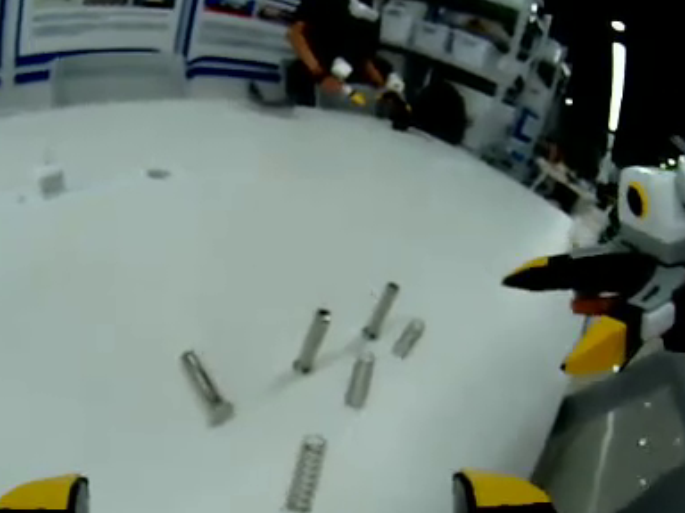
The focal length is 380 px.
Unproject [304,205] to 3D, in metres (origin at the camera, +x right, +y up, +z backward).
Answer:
(-0.055, 0.075, -0.556)

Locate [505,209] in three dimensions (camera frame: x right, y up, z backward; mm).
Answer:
(486, 148, -1045)

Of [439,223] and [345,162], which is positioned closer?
[439,223]

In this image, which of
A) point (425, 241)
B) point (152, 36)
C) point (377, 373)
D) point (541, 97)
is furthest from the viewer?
point (541, 97)

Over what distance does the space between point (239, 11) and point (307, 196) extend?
7.156 feet

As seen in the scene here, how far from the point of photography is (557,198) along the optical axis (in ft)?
17.252

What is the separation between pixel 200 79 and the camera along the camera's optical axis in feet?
7.049

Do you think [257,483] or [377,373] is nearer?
[257,483]

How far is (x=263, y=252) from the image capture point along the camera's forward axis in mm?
415

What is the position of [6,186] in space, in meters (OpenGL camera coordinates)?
(-0.458, 0.121, -0.370)

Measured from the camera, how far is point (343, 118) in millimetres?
1434

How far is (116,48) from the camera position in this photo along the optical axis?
1.614 meters

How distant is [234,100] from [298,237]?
3.111 feet

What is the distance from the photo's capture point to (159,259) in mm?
346

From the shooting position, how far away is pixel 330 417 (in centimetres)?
25.8

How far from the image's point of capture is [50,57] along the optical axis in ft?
4.408

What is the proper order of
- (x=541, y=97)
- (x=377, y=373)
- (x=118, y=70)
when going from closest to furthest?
(x=377, y=373)
(x=118, y=70)
(x=541, y=97)

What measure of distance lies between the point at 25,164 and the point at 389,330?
23.31 inches

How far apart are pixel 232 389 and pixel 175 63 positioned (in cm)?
110.4

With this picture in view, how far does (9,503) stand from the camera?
0.165ft

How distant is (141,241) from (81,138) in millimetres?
422

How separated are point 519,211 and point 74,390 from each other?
47.64 inches

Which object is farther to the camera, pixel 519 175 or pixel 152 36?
pixel 519 175
